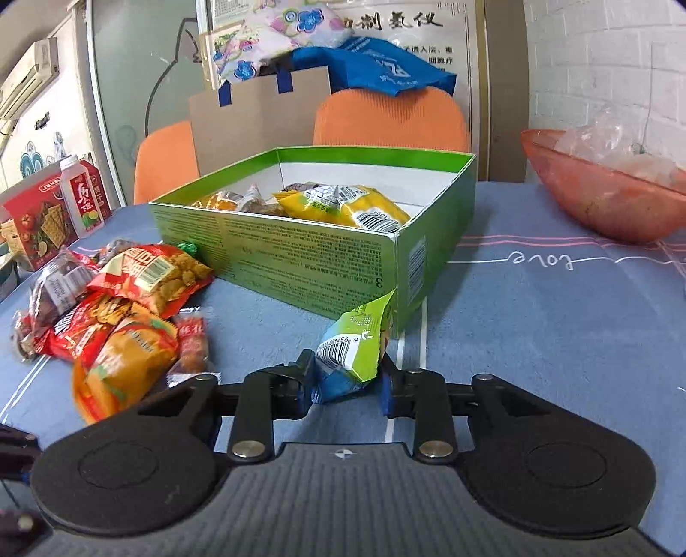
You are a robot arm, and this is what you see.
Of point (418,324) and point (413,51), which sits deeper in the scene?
Point (413,51)
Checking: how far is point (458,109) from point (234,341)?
25.0 in
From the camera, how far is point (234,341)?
7.5 in
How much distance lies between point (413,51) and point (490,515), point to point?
39.7 in
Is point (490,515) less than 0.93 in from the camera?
No
